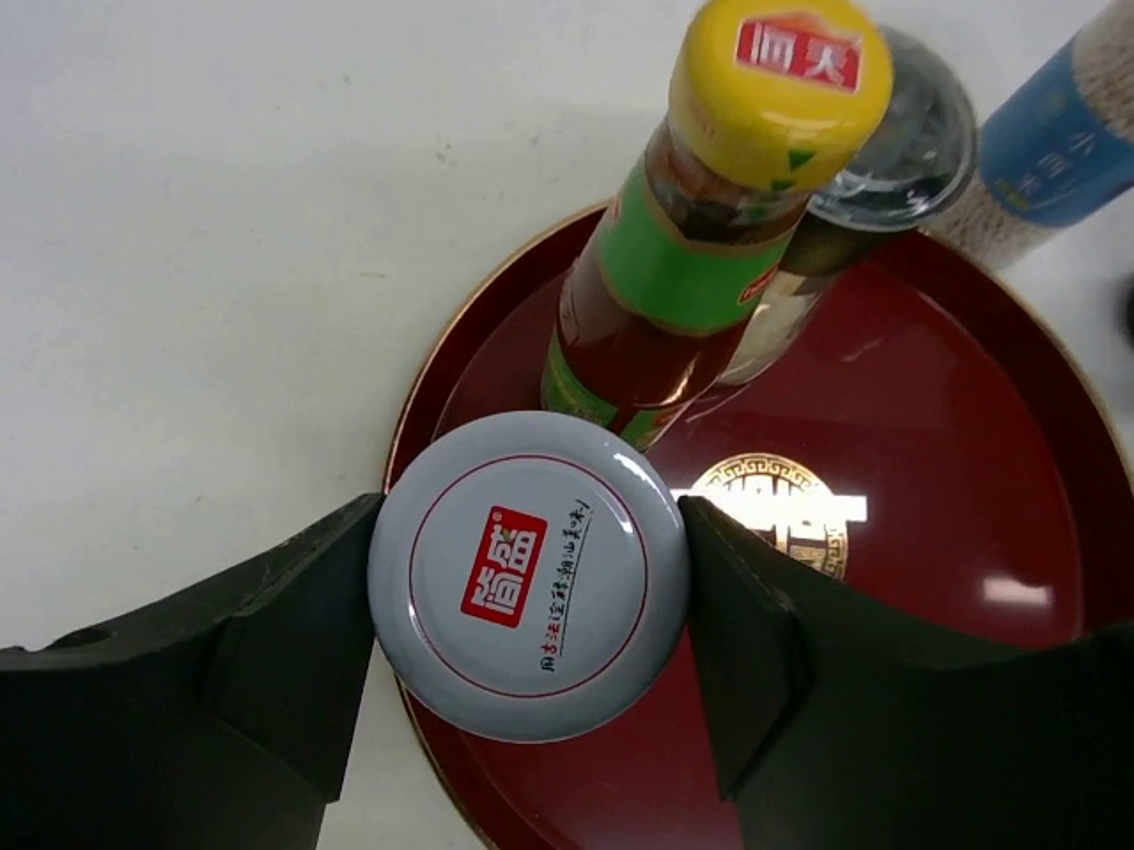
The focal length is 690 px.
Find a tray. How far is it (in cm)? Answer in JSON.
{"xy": [924, 402], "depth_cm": 30.2}
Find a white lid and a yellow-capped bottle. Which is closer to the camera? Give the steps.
White lid: pixel (528, 558), depth ≈ 12.8 cm
Yellow-capped bottle: pixel (776, 84), depth ≈ 10.3 cm
Comparison: 10.3 < 12.8
Answer: yellow-capped bottle
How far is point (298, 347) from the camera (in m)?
0.28
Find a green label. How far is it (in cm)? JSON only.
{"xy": [695, 287], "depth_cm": 14.2}
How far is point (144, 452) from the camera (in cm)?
27.0
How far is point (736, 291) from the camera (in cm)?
14.4
